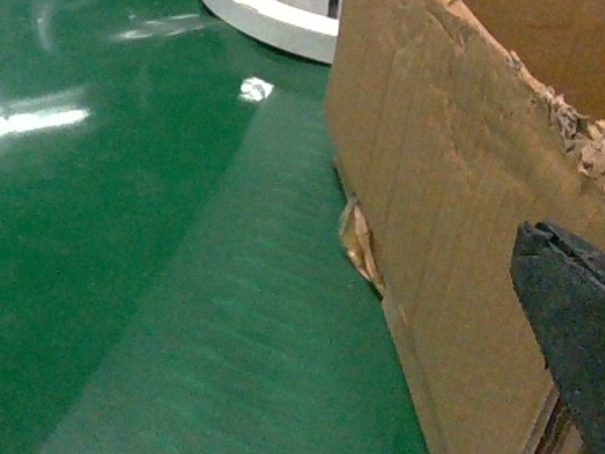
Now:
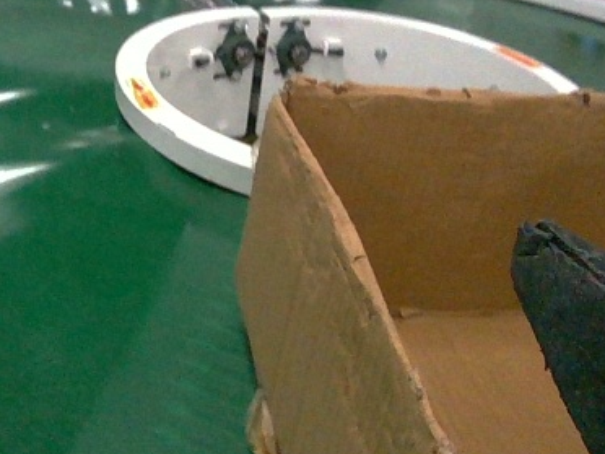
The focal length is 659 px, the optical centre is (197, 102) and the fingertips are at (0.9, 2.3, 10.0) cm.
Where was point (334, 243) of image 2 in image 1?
[427, 3]
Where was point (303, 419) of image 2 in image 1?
[397, 187]
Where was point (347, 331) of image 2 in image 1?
[442, 71]
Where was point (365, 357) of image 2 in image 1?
[461, 80]
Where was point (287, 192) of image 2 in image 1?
out of view
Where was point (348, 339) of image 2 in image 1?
[444, 78]
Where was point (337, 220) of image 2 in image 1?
out of view
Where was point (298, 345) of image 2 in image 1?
[391, 127]
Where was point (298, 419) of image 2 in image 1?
[392, 192]
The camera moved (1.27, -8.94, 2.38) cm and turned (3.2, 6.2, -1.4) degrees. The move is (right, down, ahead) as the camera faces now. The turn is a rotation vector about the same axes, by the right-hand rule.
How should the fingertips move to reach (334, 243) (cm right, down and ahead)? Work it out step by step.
Same point in image 1: (427, 3)
Lens distortion: small
With the camera's turn undone = (427, 3) rotated by (-3.2, -6.2, 1.4) degrees = (350, 47)
Shift in y = 47 - 243 = -196 px
Pixels from centre = 47 - 102 = -55 px
Depth = (focal length · move down - pixels from centre · move ahead) / shift = (659 · (-8.94) - (-55) · 2.38) / (-196) = (-5891.46 - (-130.9)) / (-196) = -5760.56 / (-196) = 29.4 cm
Right of the camera = (x - centre x) · depth / focal length = (334 - 197) · 29.4 / 659 = 6.1 cm
Down from the camera = (y - centre y) · depth / focal length = (243 - 102) · 29.4 / 659 = 6.3 cm
From the fingertips = (right, down, depth) - fingertips = (6.1, 6.3, 29.4) - (0.9, 2.3, 10.0) = (5.2, 4.0, 19.4) cm
If I closed now, would that point be between the fingertips? no
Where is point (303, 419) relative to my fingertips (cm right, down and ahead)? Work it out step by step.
Same point in image 1: (397, 187)
Lens distortion: small
With the camera's turn undone = (397, 187) rotated by (-3.2, -6.2, 1.4) degrees = (320, 226)
Shift in y = 226 - 419 = -193 px
Pixels from centre = 226 - 102 = 124 px
Depth = (focal length · move down - pixels from centre · move ahead) / shift = (659 · (-8.94) - 124 · 2.38) / (-193) = (-5891.46 - 295.12) / (-193) = -6186.58 / (-193) = 32.1 cm
Right of the camera = (x - centre x) · depth / focal length = (303 - 197) · 32.1 / 659 = 5.2 cm
Down from the camera = (y - centre y) · depth / focal length = (419 - 102) · 32.1 / 659 = 15.4 cm
From the fingertips = (right, down, depth) - fingertips = (5.2, 15.4, 32.1) - (0.9, 2.3, 10.0) = (4.3, 13.1, 22.1) cm
If I closed now, would that point be between the fingertips? no
